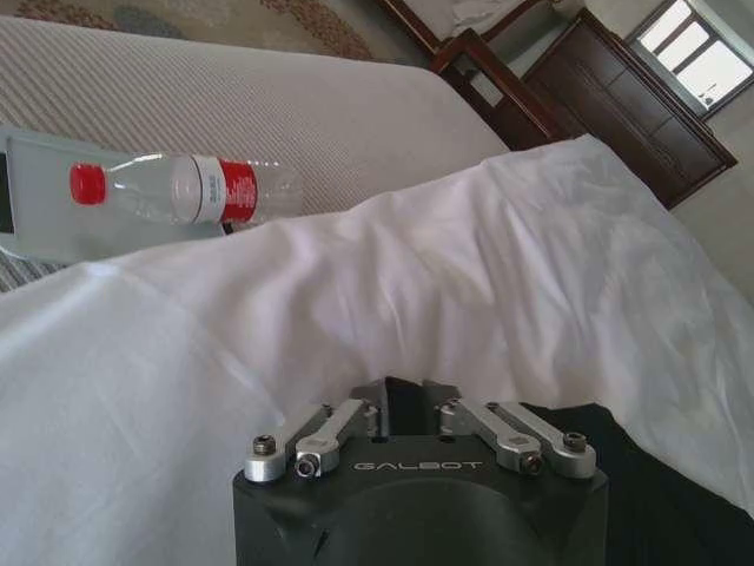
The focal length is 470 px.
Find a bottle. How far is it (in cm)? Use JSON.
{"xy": [173, 189], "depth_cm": 40.5}
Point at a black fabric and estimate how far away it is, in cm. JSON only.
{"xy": [666, 519], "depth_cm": 32.5}
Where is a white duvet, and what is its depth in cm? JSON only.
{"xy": [530, 276], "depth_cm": 44.2}
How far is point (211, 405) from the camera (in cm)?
15.8
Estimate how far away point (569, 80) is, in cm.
264.2
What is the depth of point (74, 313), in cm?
16.0
